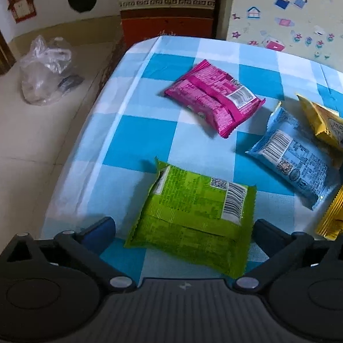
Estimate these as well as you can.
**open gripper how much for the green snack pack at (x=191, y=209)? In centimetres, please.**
8 centimetres

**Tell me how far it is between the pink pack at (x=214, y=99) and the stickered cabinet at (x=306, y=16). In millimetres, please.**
191 millimetres

